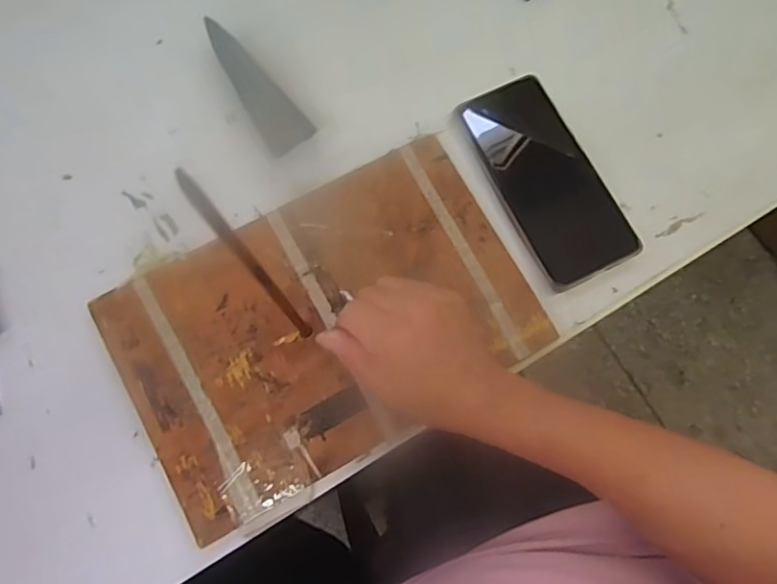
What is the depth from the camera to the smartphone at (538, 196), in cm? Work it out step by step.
Opposite edges: (490, 90), (602, 270)
Actual size across the line of sight ≈ 15.7 cm
Apparent size = sqrt((602 - 490)^2 + (270 - 90)^2) = 212 px
Focal length ≈ 530 px
Distance from the camera = focal length * actual size / apparent size = 530 * 15.7 / 212 = 39.2 cm
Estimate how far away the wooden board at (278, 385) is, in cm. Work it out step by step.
Opposite edges: (141, 424), (491, 225)
Actual size across the line of sight ≈ 27.9 cm
Apparent size = sqrt((491 - 141)^2 + (424 - 225)^2) = 403 px
Distance from the camera = focal length * actual size / apparent size = 530 * 27.9 / 403 = 36.7 cm
